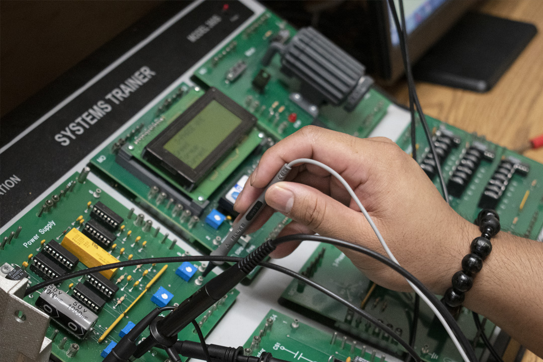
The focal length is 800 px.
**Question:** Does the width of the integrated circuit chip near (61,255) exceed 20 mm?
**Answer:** No.

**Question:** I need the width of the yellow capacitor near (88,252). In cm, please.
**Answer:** Approx. 1.3 cm.

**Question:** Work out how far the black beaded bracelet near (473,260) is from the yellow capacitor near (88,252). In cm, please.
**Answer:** Approx. 21.5 cm.

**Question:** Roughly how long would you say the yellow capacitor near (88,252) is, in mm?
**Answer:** Approx. 35 mm.

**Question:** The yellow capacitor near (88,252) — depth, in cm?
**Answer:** Approx. 45.2 cm.

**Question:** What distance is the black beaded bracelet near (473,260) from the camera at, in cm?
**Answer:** Approx. 44.7 cm.

